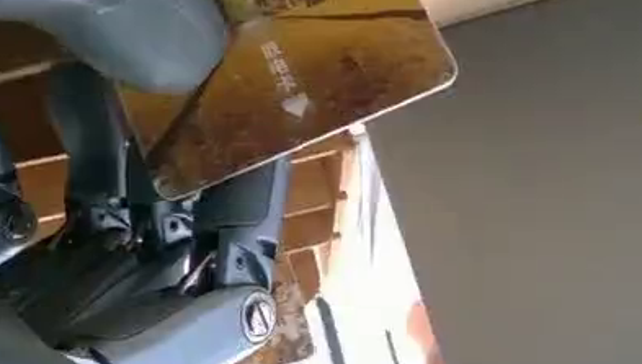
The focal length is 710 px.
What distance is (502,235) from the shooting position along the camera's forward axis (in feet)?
1.24

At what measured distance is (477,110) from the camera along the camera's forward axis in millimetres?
417

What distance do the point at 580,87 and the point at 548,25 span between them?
0.05m

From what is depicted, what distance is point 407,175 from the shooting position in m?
0.40

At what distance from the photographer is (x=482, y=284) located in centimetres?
36.6

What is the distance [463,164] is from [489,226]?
0.129ft

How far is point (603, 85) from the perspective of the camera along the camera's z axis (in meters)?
0.41

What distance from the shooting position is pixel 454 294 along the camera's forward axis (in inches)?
14.38

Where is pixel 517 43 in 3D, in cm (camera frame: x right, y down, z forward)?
(11.4, -8.3, 43.8)

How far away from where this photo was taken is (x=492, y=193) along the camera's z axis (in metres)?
0.39

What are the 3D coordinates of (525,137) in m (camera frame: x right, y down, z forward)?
(0.109, -0.024, 0.404)

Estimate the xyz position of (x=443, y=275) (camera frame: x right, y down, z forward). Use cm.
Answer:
(6.0, 4.7, 37.1)

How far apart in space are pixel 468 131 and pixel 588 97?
0.220 feet

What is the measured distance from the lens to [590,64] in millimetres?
423

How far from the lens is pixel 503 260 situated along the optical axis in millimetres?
371

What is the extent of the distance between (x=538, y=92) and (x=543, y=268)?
108 millimetres
